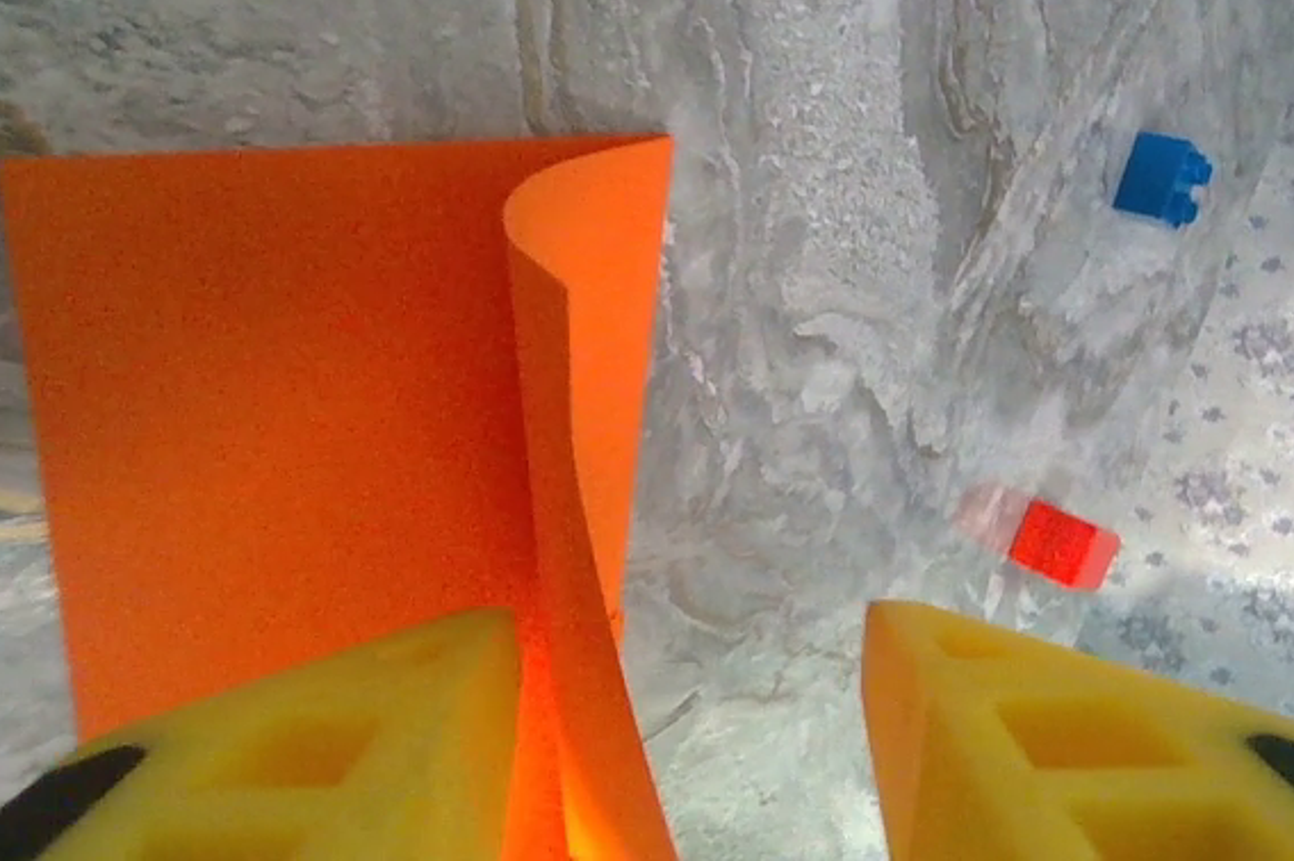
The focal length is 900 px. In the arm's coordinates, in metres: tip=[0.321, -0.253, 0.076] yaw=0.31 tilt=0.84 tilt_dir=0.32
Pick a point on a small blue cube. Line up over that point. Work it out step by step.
Small blue cube: pixel (1163, 178)
Where the gripper would land: (545, 557)
Gap right in the picture ≈ 0.323 m
Gap up in the picture ≈ -0.030 m (as if seen from straight overhead; perspective puts the point's pixel above the landing spot)
Picture right, in the arm's axes = (cos(yaw), sin(yaw)) = (cos(0.31), sin(0.31)) = (0.952, 0.305)
Picture up, in the arm's axes = (-sin(yaw), cos(yaw)) = (-0.305, 0.952)
Move = gap right * picture right + gap up * picture up = 0.323 * (0.952, 0.305) + (-0.030) * (-0.305, 0.952) = (0.317, 0.070) m
New position = tip + move = (0.321, -0.253) + (0.317, 0.070) = (0.638, -0.183) m
Distance to move = sqrt(0.317^2 + 0.070^2) = 0.325 m
Lined up to begin with (within 0.02 m)? 0.325 >= 0.02, so no
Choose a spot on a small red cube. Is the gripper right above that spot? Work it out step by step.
Small red cube: pixel (1042, 538)
Where the gripper would land: (545, 557)
Gap right in the picture ≈ 0.292 m
Gap up in the picture ≈ -0.190 m (as if seen from straight overhead; perspective puts the point's pixel above the landing spot)
Picture right, in the arm's axes = (cos(yaw), sin(yaw)) = (cos(0.31), sin(0.31)) = (0.952, 0.305)
Picture up, in the arm's axes = (-sin(yaw), cos(yaw)) = (-0.305, 0.952)
Move = gap right * picture right + gap up * picture up = 0.292 * (0.952, 0.305) + (-0.190) * (-0.305, 0.952) = (0.336, -0.092) m
New position = tip + move = (0.321, -0.253) + (0.336, -0.092) = (0.657, -0.345) m
Distance to move = sqrt(0.336^2 + (-0.092)^2) = 0.348 m
Lined up (within 0.02 m)? 0.348 >= 0.02, so no
